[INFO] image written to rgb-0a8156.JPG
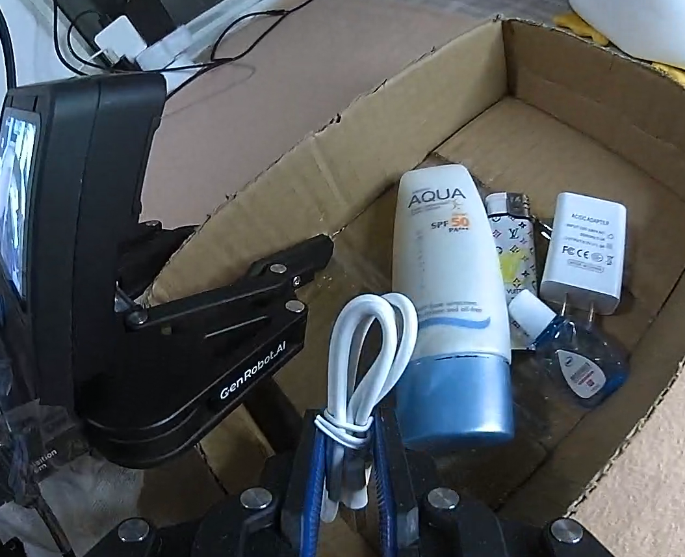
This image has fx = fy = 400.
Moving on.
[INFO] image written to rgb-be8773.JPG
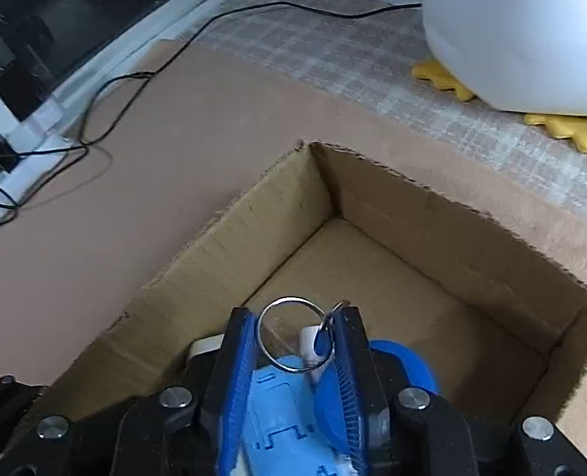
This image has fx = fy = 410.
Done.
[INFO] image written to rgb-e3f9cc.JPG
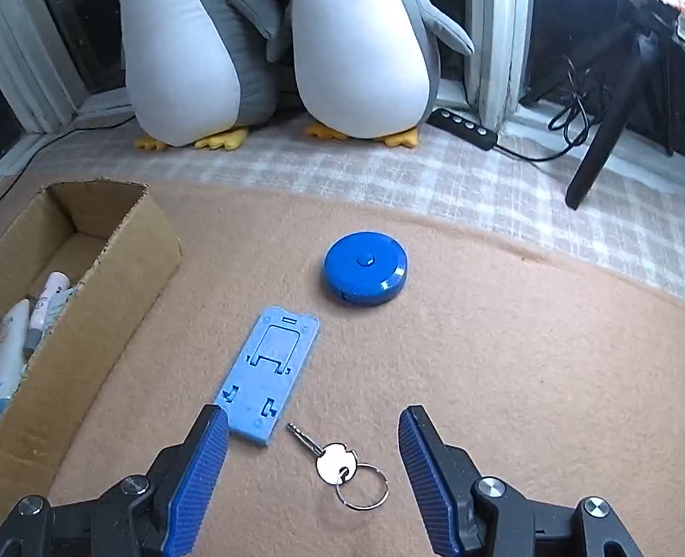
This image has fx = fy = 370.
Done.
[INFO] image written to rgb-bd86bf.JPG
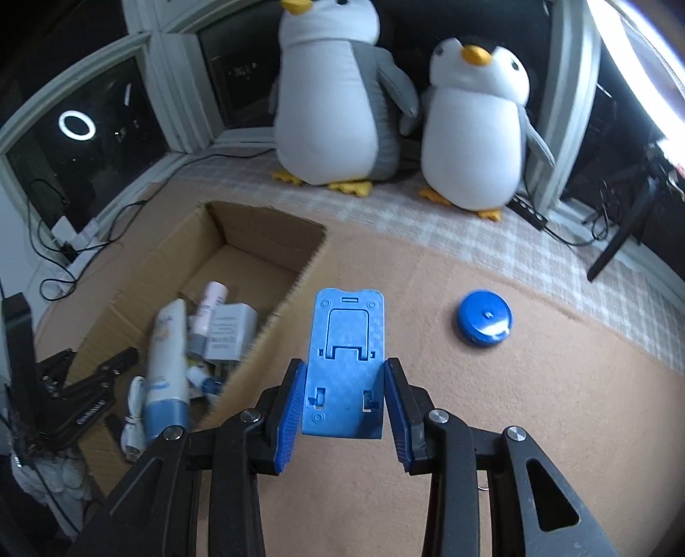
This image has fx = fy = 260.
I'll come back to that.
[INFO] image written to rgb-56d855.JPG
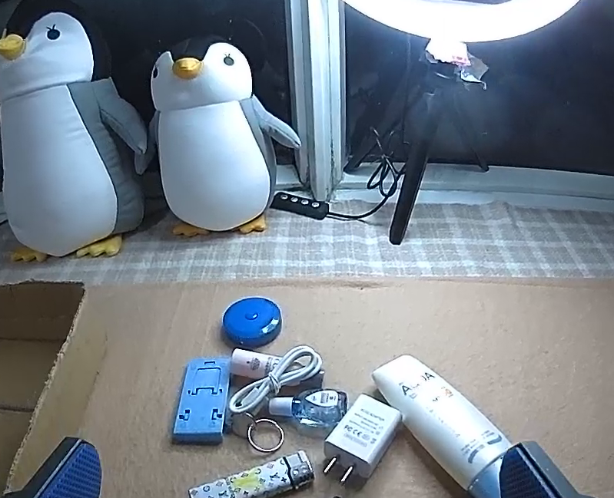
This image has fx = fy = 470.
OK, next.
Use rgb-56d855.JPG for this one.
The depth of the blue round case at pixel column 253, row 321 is 38.9 centimetres.
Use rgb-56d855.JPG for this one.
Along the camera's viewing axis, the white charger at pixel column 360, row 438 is 28.4 centimetres out.
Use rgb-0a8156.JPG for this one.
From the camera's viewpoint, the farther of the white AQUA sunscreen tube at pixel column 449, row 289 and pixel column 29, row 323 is the white AQUA sunscreen tube at pixel column 449, row 289.
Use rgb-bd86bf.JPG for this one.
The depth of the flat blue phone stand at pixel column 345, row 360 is 12.1 centimetres.
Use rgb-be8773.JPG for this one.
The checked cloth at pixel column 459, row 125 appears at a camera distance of 26.4 centimetres.
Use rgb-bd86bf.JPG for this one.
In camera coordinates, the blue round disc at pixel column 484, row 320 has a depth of 19.2 centimetres.
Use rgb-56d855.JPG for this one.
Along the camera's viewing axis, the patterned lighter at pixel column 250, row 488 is 27.0 centimetres out.
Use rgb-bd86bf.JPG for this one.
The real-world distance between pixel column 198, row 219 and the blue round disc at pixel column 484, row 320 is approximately 29.0 centimetres.
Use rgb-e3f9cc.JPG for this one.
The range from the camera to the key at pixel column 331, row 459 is 16.7 centimetres.
